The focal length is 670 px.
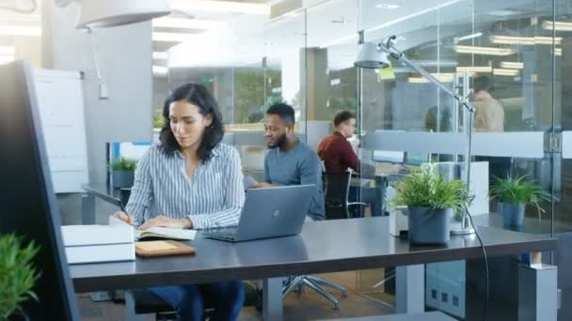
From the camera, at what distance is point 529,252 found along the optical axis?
2125mm

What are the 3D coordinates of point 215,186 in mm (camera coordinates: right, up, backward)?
(-281, -104, -2695)

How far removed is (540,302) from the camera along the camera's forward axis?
2.05 m

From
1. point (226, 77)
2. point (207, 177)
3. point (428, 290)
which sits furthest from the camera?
point (226, 77)

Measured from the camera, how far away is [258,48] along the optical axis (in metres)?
8.73

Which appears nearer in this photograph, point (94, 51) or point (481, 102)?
point (481, 102)

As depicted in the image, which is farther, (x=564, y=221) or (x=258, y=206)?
(x=564, y=221)

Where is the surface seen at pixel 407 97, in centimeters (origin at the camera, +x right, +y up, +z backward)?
(85, 44, -470)

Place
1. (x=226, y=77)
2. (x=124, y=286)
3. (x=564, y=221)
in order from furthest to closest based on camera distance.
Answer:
(x=226, y=77), (x=564, y=221), (x=124, y=286)

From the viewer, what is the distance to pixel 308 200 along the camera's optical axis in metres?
2.15

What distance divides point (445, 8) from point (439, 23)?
0.10 meters

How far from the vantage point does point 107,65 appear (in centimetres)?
502

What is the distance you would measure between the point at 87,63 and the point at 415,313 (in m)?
3.55

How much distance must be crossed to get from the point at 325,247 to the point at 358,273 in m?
3.06

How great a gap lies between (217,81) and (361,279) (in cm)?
474

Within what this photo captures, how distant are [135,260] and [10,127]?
37.2 inches

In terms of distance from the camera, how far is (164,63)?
9.03 m

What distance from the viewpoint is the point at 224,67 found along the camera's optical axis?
29.9ft

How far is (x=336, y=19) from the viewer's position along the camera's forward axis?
7070 millimetres

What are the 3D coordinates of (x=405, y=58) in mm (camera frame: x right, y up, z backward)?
(424, 364, -2400)

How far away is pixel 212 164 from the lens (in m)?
2.70

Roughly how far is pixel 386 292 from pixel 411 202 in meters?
2.74

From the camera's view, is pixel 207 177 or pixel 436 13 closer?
pixel 207 177
